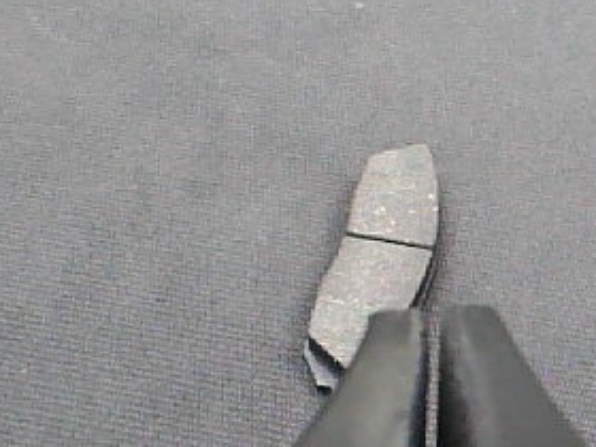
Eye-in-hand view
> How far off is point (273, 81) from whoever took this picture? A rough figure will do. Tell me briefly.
Its depth is about 18 inches.
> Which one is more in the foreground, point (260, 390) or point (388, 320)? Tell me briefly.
Pretty sure it's point (388, 320).
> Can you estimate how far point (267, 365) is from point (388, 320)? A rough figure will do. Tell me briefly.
About 10 inches.
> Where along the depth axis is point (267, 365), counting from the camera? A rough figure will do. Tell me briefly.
It's roughly 14 inches from the lens.
